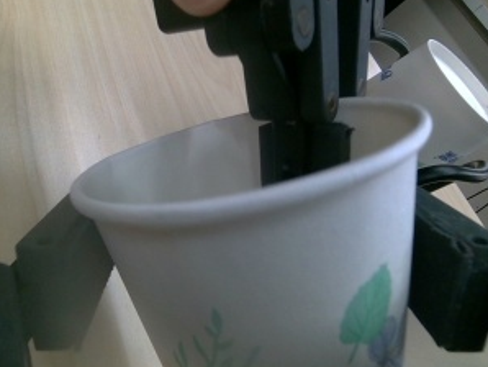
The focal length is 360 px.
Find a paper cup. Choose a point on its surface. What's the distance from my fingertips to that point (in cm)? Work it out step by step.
Where the fingertips would meet: pixel (240, 195), depth ≈ 11.2 cm
Paper cup: pixel (428, 79), depth ≈ 15.0 cm
Ahead = object depth - fingertip depth = 15.0 - 11.2 = 3.8 cm
Right of the fingertips ≈ 8.3 cm
Down from the fingertips ≈ -4.7 cm
Total distance = √(ahead² + right² + down²) = √(3.8² + 8.3² + (-4.7)²) = 10.3 cm
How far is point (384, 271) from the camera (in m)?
0.062
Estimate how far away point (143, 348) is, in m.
0.171
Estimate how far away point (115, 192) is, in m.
0.089
